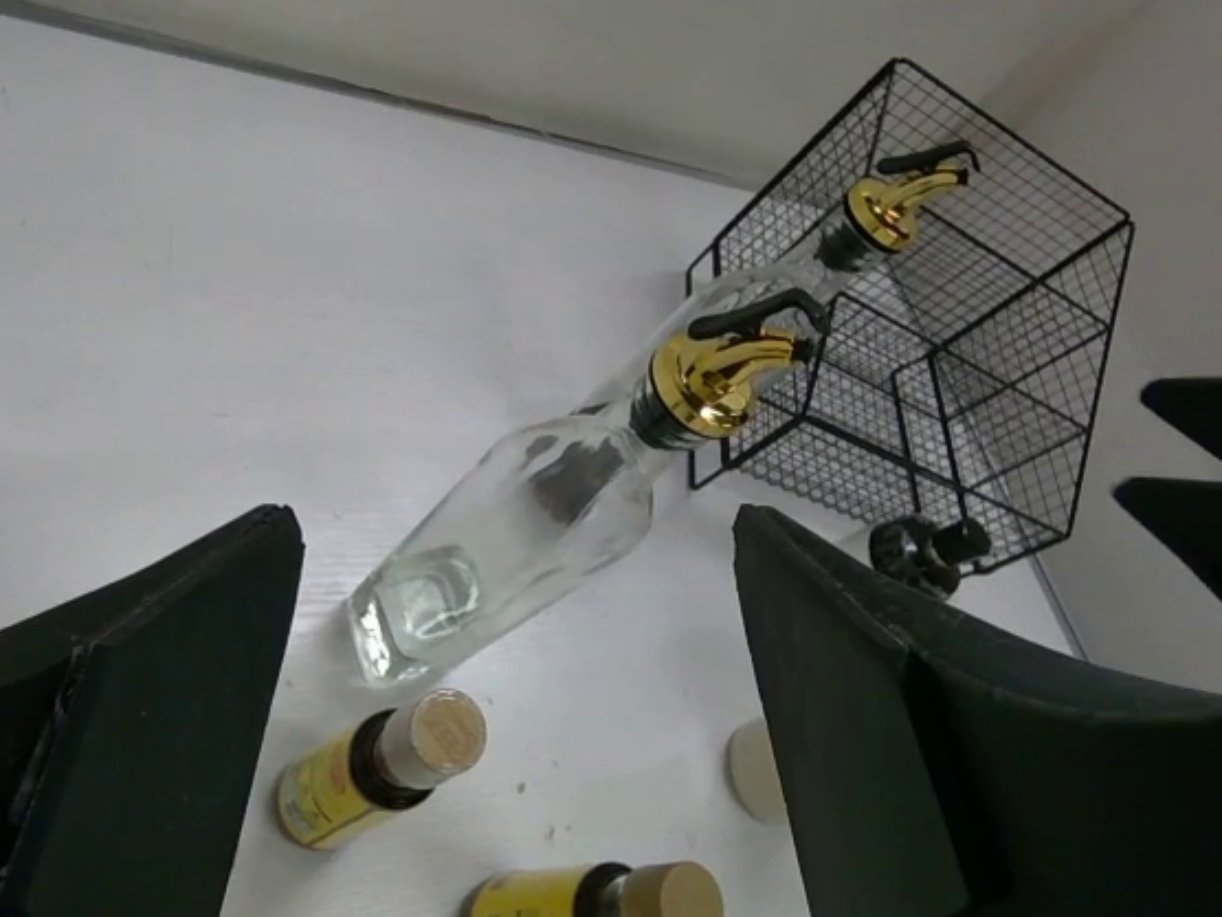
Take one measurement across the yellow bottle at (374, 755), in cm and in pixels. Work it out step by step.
True size ≈ 3.4 cm
Edge pixels: (359, 725), (403, 809)
Size in pixels = √((403 - 359)² + (809 - 725)²) = 95 px
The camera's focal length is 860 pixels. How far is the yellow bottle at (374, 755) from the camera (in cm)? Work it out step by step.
Depth = focal length × true size / size in pixels = 860 × 3.4 / 95 = 30.8 cm
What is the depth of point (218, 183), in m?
0.531
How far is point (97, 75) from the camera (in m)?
0.524
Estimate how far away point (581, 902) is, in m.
0.331
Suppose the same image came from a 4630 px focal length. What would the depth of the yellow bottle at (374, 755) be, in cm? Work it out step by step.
Depth = focal length × true size / size in pixels = 4630 × 3.4 / 95 = 165.7 cm
